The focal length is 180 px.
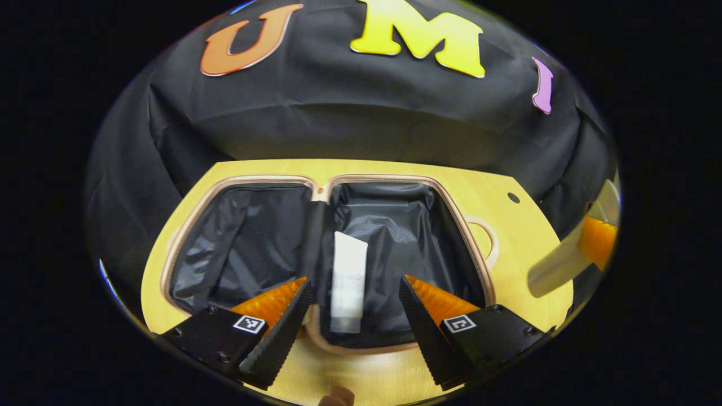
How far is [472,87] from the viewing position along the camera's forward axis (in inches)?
10.85

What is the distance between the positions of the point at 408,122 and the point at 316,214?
316 millimetres

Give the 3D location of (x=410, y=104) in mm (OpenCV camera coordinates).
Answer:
(114, -257, 330)

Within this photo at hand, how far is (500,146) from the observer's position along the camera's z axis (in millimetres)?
402

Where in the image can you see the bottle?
(558, 263)

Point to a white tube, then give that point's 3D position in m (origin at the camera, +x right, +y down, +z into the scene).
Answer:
(348, 276), at (-0.015, 0.104, 0.213)

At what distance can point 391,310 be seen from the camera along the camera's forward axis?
0.194 meters

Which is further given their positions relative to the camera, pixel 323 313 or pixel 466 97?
pixel 466 97

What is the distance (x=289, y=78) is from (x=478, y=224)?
55.9cm

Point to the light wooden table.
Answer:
(524,225)

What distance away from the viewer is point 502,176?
513 mm

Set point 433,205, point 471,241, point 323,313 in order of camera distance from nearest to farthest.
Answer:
point 323,313 → point 471,241 → point 433,205

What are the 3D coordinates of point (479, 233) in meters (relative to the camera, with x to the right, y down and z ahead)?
(0.258, 0.070, 0.322)

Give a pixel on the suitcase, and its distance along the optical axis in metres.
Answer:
[247,242], 0.209 metres

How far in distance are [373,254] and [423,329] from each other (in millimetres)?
183

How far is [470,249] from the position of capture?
21.4 cm

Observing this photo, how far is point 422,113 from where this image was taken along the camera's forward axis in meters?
0.346

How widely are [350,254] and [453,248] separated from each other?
0.160 m

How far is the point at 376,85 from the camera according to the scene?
299 millimetres

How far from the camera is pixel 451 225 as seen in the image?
0.265 meters

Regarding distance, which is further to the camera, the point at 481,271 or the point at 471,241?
the point at 471,241
